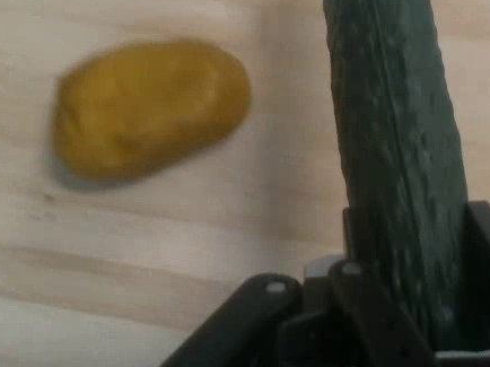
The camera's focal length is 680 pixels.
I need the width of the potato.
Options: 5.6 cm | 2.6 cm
5.6 cm

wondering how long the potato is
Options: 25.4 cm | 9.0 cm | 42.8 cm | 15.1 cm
9.0 cm

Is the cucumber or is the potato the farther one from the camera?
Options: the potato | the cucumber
the potato

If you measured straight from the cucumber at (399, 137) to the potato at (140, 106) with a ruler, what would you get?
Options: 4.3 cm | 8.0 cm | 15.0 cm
15.0 cm

